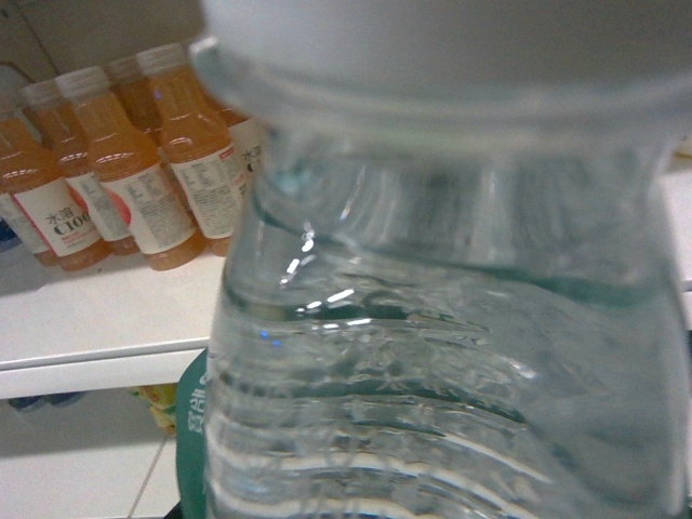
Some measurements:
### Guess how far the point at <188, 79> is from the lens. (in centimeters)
38.2 cm

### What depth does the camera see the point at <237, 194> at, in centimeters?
42.1 cm

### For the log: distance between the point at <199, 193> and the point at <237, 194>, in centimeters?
3.5 cm

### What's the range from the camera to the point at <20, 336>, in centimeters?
43.0 cm

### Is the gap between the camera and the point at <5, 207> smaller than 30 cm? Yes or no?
no

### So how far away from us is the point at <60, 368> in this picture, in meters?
0.380 m

